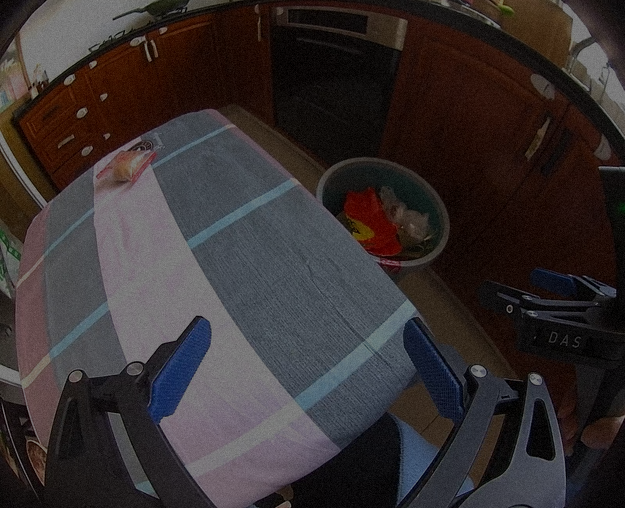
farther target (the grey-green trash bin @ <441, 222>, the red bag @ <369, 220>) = The red bag
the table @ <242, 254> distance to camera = 25.6 cm
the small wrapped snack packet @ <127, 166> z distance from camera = 30.6 cm
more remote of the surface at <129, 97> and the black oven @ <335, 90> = The surface at <129, 97>
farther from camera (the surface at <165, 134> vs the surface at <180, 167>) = The surface at <165, 134>
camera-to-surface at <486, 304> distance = 13.2 cm
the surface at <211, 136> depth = 37.6 cm
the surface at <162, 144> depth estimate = 37.4 cm
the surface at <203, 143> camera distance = 36.6 cm
